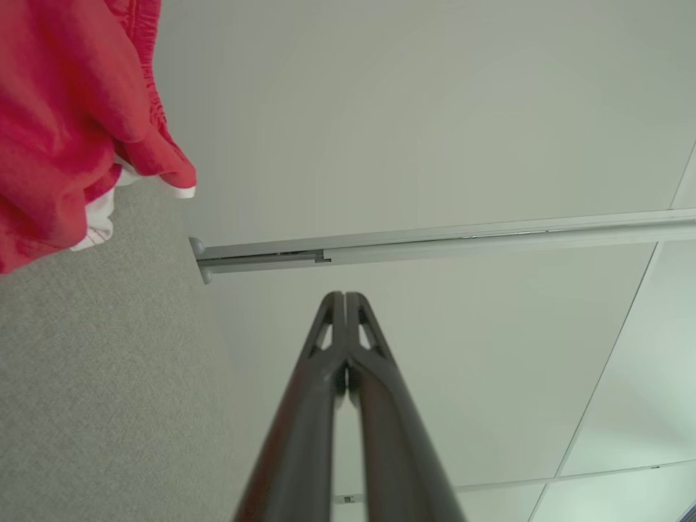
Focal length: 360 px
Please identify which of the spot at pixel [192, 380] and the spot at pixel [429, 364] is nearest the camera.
The spot at pixel [192, 380]
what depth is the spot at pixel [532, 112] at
65.3 cm
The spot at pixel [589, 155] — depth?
69.7 cm
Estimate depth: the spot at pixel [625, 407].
108.3 cm
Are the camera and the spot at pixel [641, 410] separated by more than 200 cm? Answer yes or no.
No
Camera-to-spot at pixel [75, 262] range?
20.2 cm
